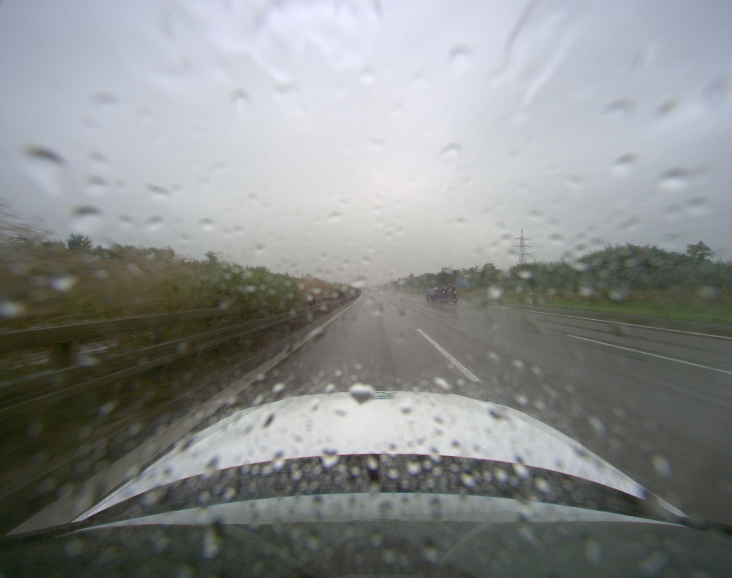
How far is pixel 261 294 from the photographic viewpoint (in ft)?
24.6

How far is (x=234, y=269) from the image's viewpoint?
6374mm

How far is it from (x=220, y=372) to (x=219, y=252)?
3849 mm

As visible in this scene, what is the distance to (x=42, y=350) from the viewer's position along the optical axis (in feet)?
10.1

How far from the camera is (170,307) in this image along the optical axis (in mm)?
4692

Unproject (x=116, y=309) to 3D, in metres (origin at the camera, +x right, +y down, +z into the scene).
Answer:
(-4.06, 0.35, 4.36)

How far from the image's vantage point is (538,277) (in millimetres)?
31843

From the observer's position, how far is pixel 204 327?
5.72 m

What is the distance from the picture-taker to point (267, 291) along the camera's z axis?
7.62 metres

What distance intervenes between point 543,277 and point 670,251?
13.0 metres

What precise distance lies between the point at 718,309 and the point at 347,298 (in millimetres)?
26189

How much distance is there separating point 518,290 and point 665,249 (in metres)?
16.6

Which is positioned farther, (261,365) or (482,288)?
(482,288)

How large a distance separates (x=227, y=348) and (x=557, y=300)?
26978mm

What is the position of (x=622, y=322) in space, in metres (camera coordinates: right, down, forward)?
(10.11, 1.41, 11.02)

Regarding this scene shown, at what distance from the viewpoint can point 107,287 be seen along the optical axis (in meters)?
3.73

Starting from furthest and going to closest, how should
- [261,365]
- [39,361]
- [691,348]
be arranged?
[691,348] > [261,365] > [39,361]

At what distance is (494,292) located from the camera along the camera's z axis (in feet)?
129

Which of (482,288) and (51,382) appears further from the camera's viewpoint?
(482,288)

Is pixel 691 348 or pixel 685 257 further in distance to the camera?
pixel 685 257

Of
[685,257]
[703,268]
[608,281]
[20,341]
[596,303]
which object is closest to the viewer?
[20,341]

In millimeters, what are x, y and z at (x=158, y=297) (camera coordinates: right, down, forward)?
(-3552, 173, 4585)

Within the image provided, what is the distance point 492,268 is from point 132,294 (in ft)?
162
